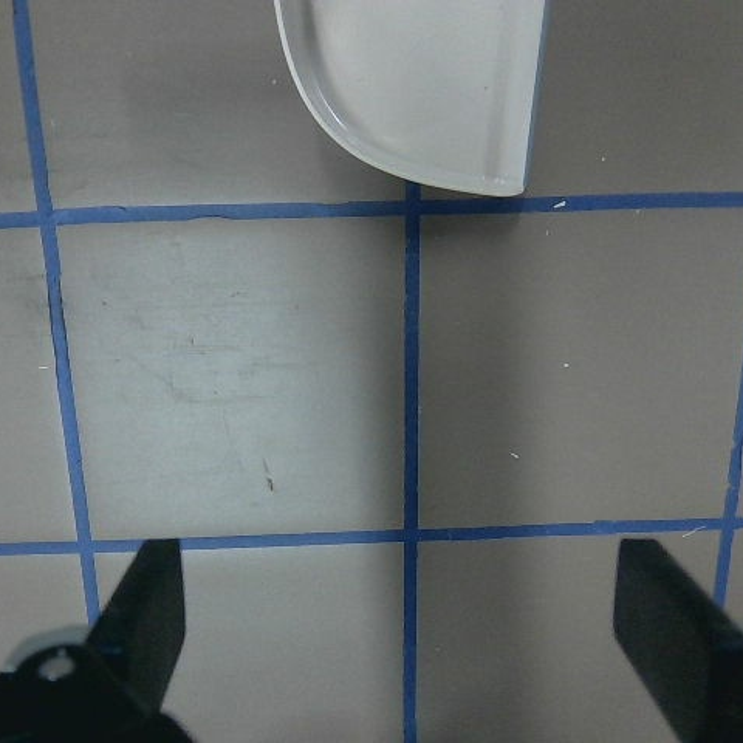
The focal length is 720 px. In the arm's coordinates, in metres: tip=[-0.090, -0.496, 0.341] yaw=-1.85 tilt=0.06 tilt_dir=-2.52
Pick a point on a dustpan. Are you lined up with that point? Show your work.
Dustpan: at (420, 84)
Where the gripper would land: (352, 305)
Offset right in the picture: about 0.045 m
Offset up in the picture: about 0.139 m
Picture right, in the arm's axes = (cos(yaw), sin(yaw)) = (cos(-1.85), sin(-1.85)) = (-0.276, -0.961)
Picture up, in the arm's axes = (-sin(yaw), cos(yaw)) = (0.961, -0.276)
Move = offset right * picture right + offset up * picture up = 0.045 * (-0.276, -0.961) + 0.139 * (0.961, -0.276) = (0.121, -0.082) m
Target = tip + move = (-0.090, -0.496) + (0.121, -0.082) = (0.031, -0.578) m
Distance to move = sqrt(0.121^2 + (-0.082)^2) = 0.146 m
Lined up (within 0.02 m)? 0.146 >= 0.02, so no
